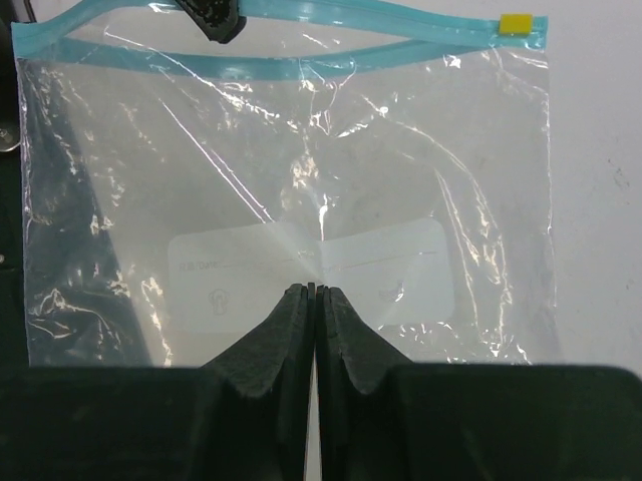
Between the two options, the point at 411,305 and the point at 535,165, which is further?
the point at 535,165

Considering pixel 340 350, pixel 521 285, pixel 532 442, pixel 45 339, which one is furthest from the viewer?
pixel 521 285

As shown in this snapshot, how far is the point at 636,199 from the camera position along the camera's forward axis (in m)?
0.452

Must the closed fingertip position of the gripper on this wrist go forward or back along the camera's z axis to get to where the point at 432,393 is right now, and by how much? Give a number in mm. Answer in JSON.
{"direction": "back", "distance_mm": 117}

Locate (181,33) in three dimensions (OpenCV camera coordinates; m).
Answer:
(-0.138, -0.204, 0.426)

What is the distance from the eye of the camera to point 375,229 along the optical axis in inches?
14.48

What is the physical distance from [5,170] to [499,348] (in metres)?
0.441

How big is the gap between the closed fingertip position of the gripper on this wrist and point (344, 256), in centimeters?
21.1

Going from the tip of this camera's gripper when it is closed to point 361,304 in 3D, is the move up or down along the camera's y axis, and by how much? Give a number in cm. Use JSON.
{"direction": "down", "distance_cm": 3.4}

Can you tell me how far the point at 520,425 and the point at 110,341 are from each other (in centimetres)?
34.5

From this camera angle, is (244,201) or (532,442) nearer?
(532,442)

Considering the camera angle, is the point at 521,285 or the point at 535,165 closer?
the point at 521,285

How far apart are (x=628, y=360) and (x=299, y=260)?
1.033 feet

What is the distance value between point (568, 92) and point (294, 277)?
1.258 ft

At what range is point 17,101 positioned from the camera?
0.376 m

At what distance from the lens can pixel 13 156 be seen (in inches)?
14.29

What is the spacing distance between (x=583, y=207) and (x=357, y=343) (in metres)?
0.436

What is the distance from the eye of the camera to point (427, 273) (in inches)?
14.40

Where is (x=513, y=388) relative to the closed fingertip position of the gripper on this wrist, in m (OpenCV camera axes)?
(0.017, -0.007, -0.116)

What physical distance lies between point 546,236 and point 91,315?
40.7 cm

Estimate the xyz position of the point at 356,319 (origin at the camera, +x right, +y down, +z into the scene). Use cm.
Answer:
(0.9, 1.9, 10.5)

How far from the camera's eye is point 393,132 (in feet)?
1.297

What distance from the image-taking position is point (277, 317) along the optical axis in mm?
109

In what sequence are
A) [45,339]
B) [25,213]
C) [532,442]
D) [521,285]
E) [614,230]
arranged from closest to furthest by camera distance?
[532,442] → [45,339] → [25,213] → [521,285] → [614,230]

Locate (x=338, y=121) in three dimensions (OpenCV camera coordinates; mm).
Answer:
(16, -106, 389)

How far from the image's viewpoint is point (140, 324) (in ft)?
1.076

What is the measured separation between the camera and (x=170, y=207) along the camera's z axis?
35.1 centimetres
